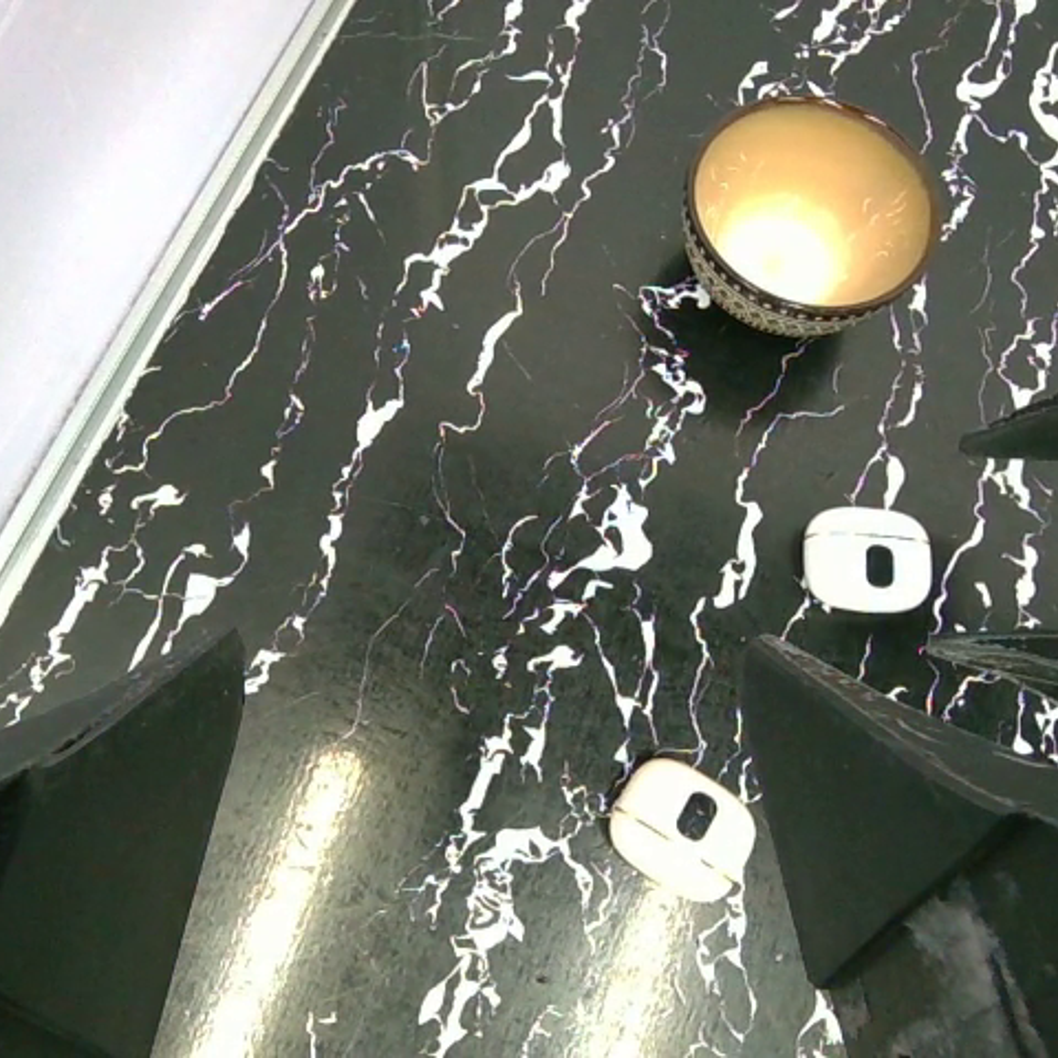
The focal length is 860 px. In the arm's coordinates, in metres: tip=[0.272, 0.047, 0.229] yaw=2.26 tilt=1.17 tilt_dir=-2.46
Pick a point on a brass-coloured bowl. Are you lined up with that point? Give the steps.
Brass-coloured bowl: at (810, 199)
Where the gripper would land, going straight down: (478, 741)
Gap right in the image ≈ 0.151 m
Gap up in the image ≈ 0.250 m
Image right, in the arm's axes = (cos(yaw), sin(yaw)) = (cos(2.26), sin(2.26)) = (-0.636, 0.772)
Image up, in the arm's axes = (-sin(yaw), cos(yaw)) = (-0.772, -0.636)
Move = gap right × image right + gap up × image up = 0.151 × (-0.636, 0.772) + 0.250 × (-0.772, -0.636) = (-0.289, -0.042) m
Target = tip + move = (0.272, 0.047) + (-0.289, -0.042) = (-0.017, 0.005) m
Length of the move = √((-0.289)² + (-0.042)²) = 0.292 m
Lined up (within 0.02 m)? 0.292 ≥ 0.02, so no
